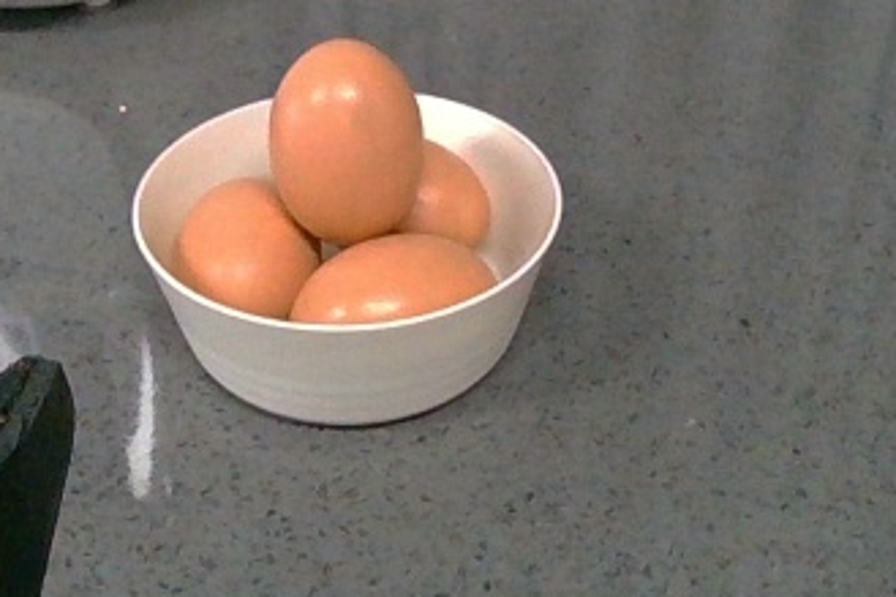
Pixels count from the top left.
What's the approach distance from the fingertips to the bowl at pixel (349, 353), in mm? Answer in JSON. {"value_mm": 126}
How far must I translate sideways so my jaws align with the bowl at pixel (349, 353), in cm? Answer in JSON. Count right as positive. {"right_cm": -2.1}
